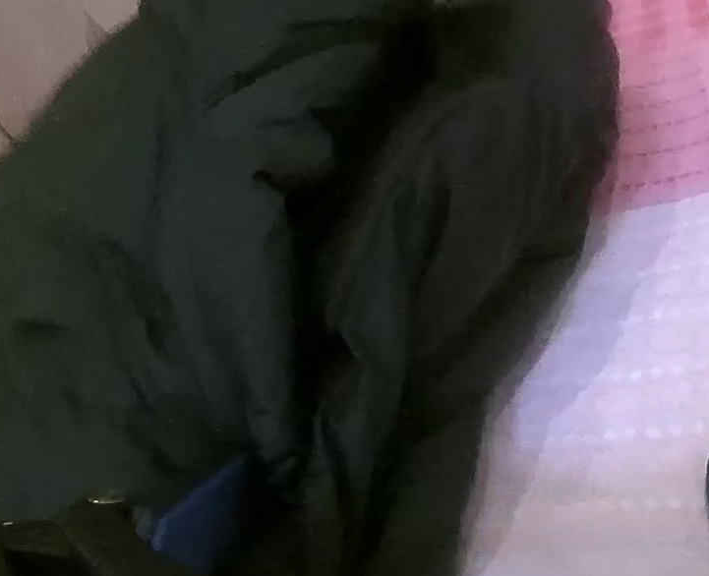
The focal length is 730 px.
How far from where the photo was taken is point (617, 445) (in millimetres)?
169

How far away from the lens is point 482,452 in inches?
7.56

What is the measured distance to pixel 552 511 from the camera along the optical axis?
16.5 cm

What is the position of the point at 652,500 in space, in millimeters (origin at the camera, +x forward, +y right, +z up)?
(151, 66, -49)

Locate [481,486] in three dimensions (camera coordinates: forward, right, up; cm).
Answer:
(18.3, 3.2, -5.1)

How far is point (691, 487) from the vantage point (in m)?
0.15

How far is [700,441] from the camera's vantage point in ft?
0.51

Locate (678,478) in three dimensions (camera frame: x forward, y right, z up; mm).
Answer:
(152, 73, -44)

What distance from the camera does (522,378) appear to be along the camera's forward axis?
0.668 feet

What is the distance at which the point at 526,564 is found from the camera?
0.16 meters

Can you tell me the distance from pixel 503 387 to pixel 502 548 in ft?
0.18

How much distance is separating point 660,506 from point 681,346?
49mm

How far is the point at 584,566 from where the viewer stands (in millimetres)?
149

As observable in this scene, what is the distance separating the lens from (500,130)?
0.17m
